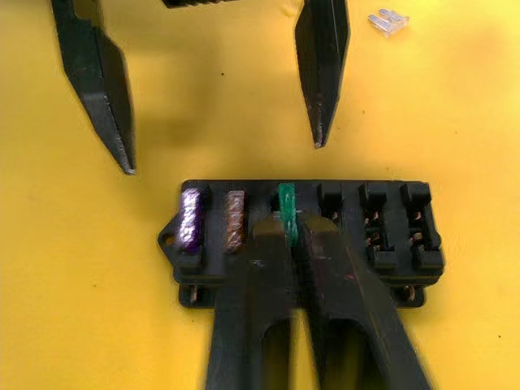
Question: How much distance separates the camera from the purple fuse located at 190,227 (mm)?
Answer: That's 106mm.

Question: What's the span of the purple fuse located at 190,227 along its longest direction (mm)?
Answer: Best guess, 22mm.

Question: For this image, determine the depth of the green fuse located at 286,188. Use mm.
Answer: Looks like 104mm.

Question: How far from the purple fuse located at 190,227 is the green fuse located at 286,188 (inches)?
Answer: Best guess: 1.3in.

